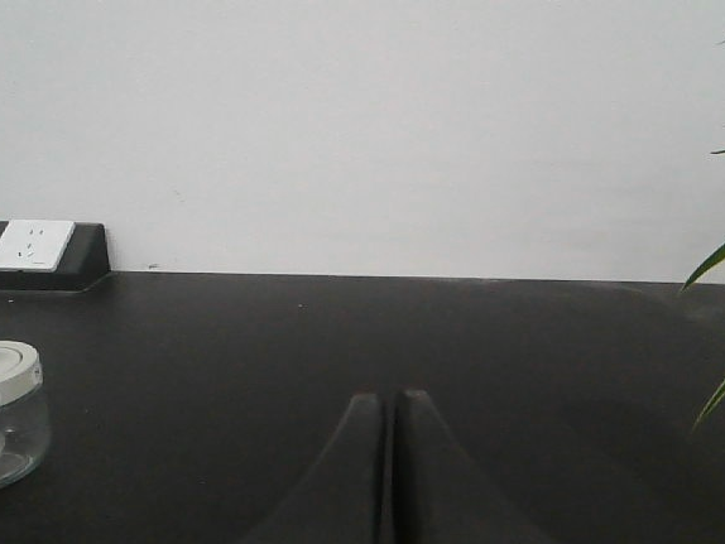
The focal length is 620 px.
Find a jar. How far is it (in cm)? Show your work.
Location: (8, 409)
Edges: (18, 342), (18, 480)
Span in pixels = 480 - 342 = 138 px
Real span ≈ 9.2 cm
Distance = focal length × real span / span in pixels = 620 × 9.2 / 138 = 41.3 cm
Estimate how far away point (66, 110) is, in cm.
79.6
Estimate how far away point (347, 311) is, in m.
0.734
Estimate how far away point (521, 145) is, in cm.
81.8
